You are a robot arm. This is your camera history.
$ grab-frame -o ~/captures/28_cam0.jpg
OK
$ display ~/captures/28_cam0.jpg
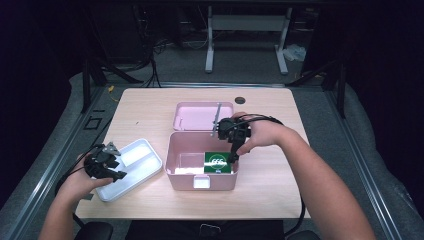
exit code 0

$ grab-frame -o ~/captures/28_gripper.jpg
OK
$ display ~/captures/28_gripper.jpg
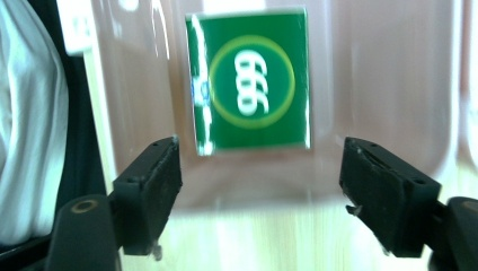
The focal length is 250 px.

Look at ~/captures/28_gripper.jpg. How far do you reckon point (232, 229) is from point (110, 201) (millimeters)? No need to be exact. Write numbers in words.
Two hundred five millimetres
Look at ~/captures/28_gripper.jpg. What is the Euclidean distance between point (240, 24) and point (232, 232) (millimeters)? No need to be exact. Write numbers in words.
One hundred ninety-nine millimetres
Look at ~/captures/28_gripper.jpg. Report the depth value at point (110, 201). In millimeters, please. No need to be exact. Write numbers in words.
Sixty-seven millimetres
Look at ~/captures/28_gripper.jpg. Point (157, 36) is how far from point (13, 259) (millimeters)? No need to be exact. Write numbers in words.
Three hundred forty-one millimetres
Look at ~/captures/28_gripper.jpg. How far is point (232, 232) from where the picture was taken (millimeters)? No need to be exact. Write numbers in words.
Two hundred fifty-four millimetres
